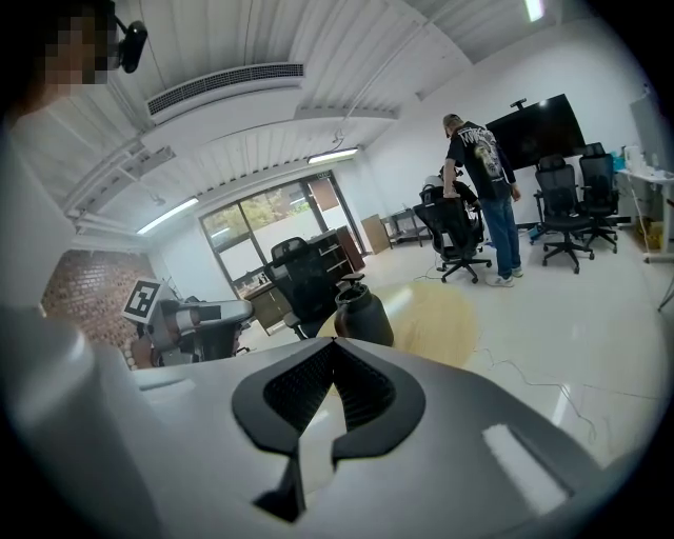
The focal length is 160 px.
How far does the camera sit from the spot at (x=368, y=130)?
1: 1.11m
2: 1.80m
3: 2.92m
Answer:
3
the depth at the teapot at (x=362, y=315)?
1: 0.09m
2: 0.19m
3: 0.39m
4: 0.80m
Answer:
3
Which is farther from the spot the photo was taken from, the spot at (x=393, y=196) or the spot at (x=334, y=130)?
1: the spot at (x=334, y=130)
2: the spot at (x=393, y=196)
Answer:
2
